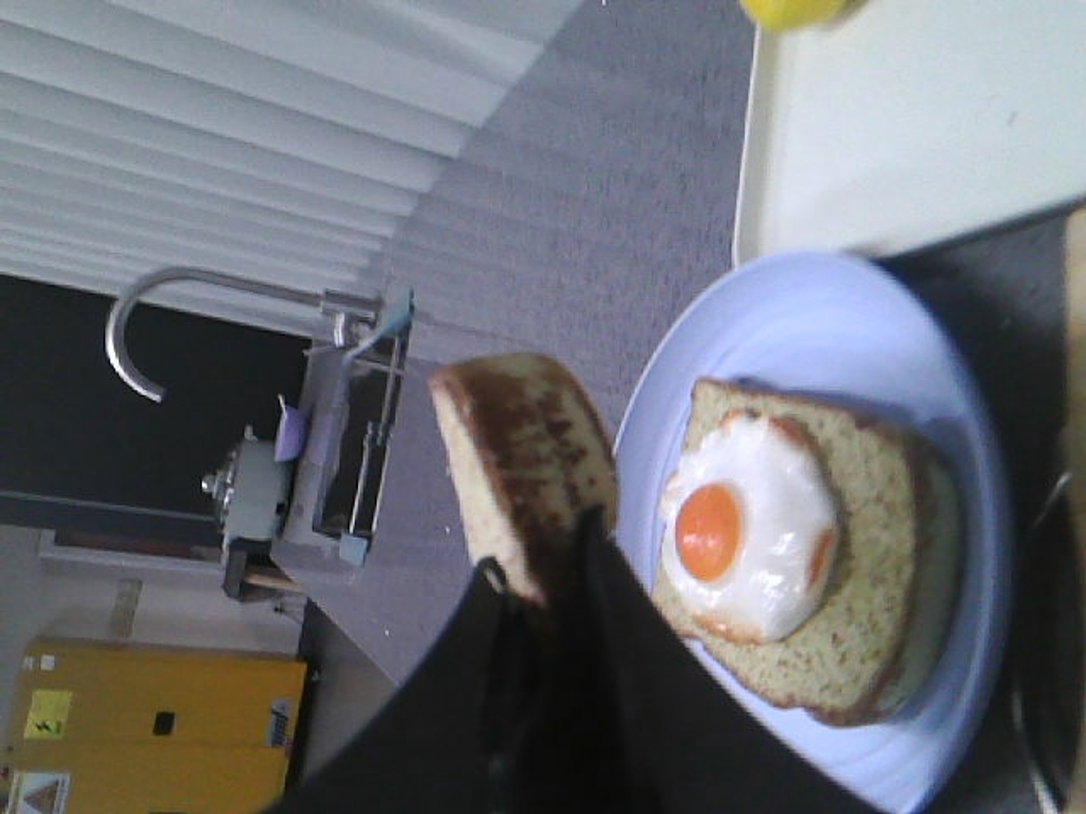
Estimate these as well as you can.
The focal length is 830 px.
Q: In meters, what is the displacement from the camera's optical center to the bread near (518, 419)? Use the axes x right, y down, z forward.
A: (-0.003, 0.004, 0.113)
